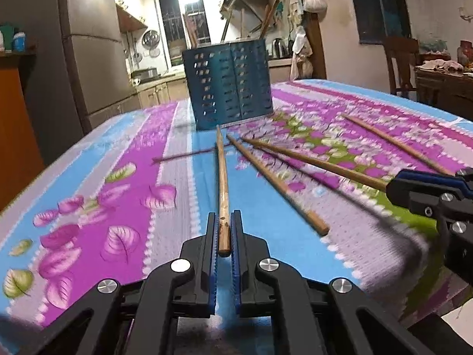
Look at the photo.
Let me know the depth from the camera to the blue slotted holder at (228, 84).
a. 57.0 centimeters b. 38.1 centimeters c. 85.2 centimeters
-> b. 38.1 centimeters
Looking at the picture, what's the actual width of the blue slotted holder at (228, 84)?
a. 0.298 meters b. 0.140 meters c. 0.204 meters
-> b. 0.140 meters
